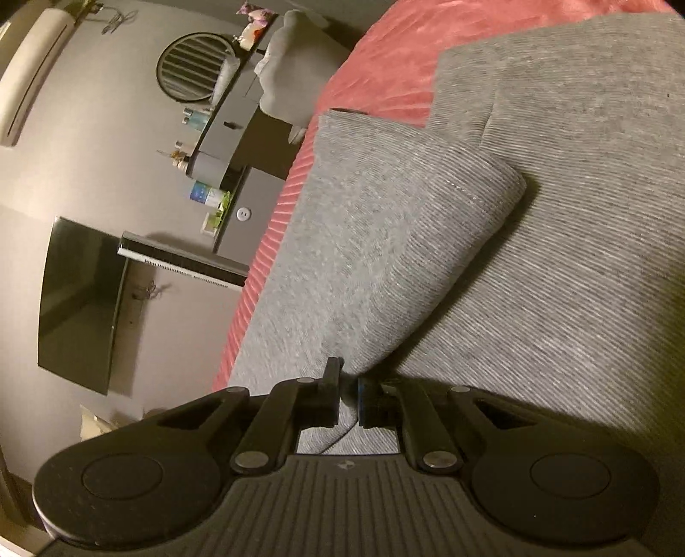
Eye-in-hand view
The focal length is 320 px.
Of the surface at [552, 204] and the surface at [174, 335], the one sitting further away is the surface at [174, 335].
The depth of the surface at [139, 69] is 44.8 in.
The surface at [306, 87] sits 40.0 in from the camera.
The surface at [218, 333] sits 71.6 in from the camera.
Looking through the camera, the surface at [240, 113] is about 45.3 in away.
In camera coordinates, the surface at [555, 458] has a depth of 1.9 in.
The distance separating the surface at [139, 69] and the surface at [240, 113] is roughly 32.3 in.
